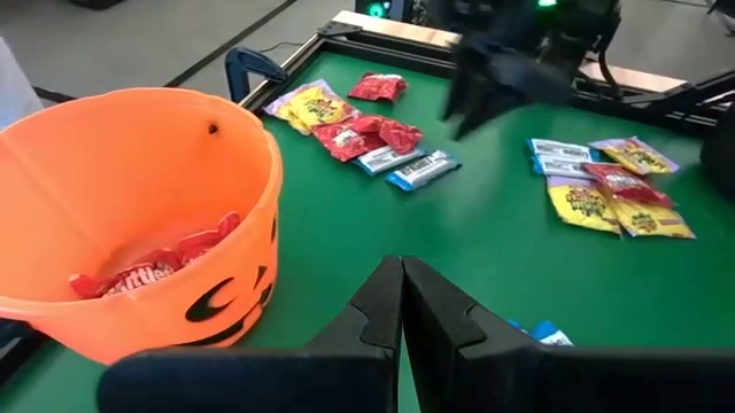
In terms of depth, which comes first from the camera: the spot at (664, 85) or the spot at (666, 53)?
(A) the spot at (666, 53) (B) the spot at (664, 85)
=> (B)
In terms of depth, which comes first from the camera: the spot at (512, 28) or the spot at (298, 24)?
(A) the spot at (298, 24) (B) the spot at (512, 28)
=> (B)
In terms of depth, which comes first from the camera: the spot at (173, 57) or the spot at (49, 185)?
(A) the spot at (173, 57) (B) the spot at (49, 185)
=> (B)
What depth does the camera see the spot at (349, 31) at?
(A) 1301 mm (B) 634 mm
=> (B)
